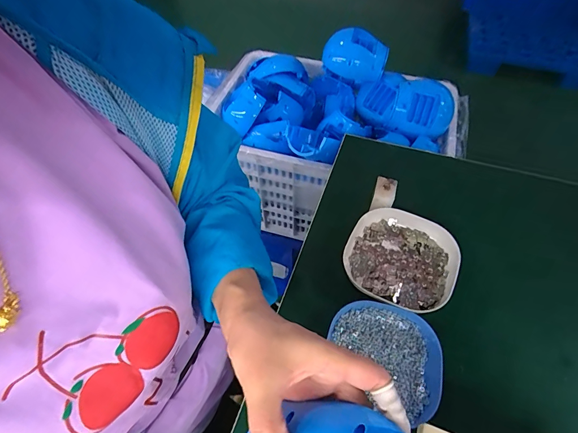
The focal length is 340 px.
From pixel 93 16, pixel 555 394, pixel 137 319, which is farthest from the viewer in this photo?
pixel 555 394

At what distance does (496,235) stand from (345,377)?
1.672 ft

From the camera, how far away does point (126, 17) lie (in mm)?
225

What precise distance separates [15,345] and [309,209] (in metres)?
0.66

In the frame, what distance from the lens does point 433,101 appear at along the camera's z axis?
69.5 centimetres

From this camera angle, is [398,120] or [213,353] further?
[398,120]

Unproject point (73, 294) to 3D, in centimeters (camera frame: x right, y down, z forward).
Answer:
(-13.7, 5.0, 21.5)

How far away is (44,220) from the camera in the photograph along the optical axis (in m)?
0.19

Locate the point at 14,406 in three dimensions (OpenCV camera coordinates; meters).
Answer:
(-0.163, 0.113, 0.201)

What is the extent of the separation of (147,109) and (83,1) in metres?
0.07

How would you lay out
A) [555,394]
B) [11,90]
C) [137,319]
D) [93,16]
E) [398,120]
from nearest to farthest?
[11,90] < [93,16] < [137,319] < [555,394] < [398,120]

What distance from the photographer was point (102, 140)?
215 mm

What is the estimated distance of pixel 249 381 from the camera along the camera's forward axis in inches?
9.21

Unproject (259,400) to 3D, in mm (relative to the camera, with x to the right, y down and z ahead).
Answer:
(-19, 121, 222)

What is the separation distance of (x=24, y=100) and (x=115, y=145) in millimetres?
51

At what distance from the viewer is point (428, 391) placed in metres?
0.38

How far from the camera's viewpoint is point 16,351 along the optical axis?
195 mm

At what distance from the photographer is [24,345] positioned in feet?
0.65

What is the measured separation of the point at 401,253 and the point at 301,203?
0.35 m

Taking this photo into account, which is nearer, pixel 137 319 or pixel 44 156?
pixel 44 156

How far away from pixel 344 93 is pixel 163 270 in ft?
2.24

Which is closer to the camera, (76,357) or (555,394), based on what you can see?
(76,357)

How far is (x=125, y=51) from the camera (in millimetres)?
224
